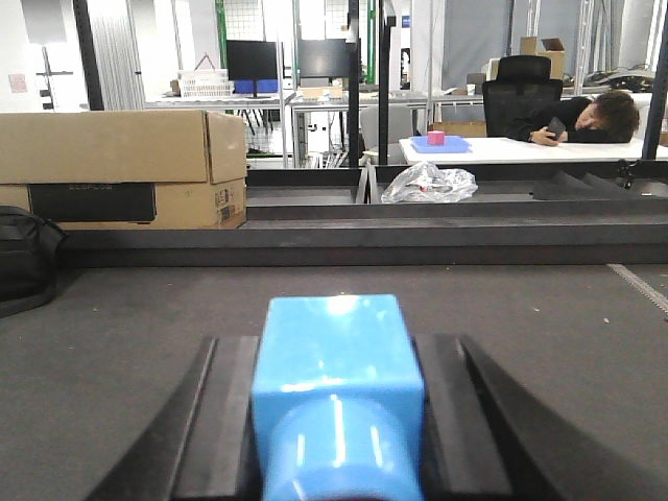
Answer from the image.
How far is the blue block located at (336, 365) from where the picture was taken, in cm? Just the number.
9.1

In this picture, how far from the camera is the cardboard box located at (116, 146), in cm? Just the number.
93.7

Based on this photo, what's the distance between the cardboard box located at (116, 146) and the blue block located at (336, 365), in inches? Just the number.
37.4

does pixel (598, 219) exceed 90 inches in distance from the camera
nope

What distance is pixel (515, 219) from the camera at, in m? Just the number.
1.136

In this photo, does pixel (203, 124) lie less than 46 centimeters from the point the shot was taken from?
nope

